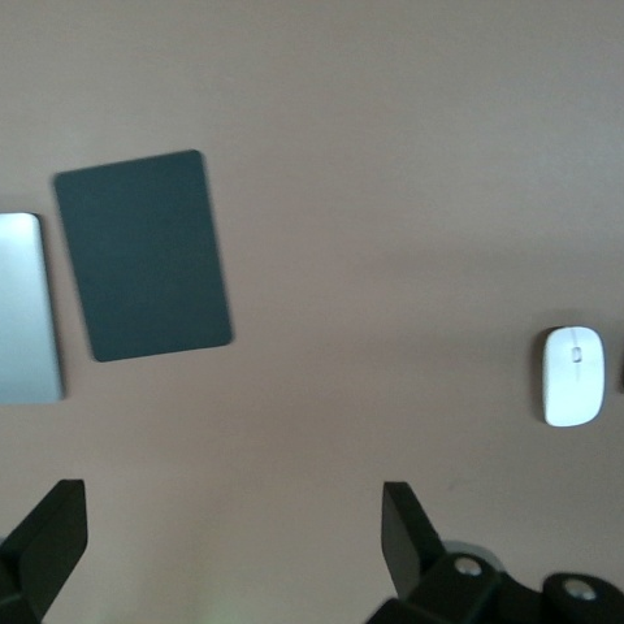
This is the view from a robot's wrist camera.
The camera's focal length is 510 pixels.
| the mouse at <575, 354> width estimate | 6.0 centimeters |
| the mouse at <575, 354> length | 10.9 centimeters |
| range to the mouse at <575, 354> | 51.8 centimeters |
